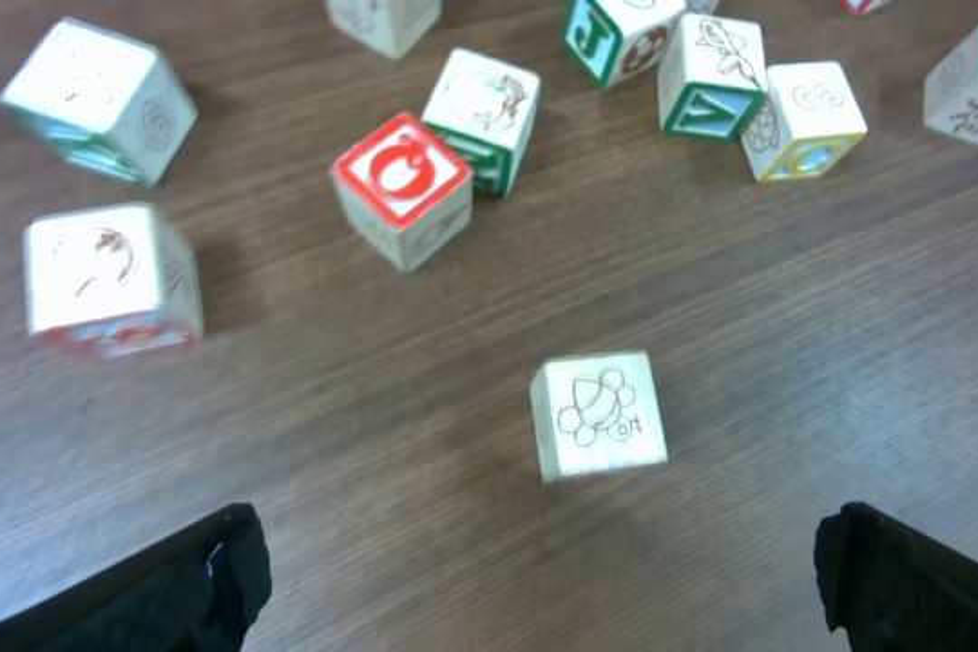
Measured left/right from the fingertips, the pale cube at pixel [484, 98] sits 0.021 m to the left.
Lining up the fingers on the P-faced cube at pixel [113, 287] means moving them 0.115 m to the left and 0.015 m up.
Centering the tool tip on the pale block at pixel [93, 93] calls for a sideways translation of 0.131 m to the left.
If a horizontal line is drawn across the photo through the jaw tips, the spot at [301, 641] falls below it.
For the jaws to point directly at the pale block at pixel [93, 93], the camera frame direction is up.
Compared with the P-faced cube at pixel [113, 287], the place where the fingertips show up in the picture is lower.
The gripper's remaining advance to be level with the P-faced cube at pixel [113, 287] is 0.071 m.
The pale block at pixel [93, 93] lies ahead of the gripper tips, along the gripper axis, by 0.108 m.
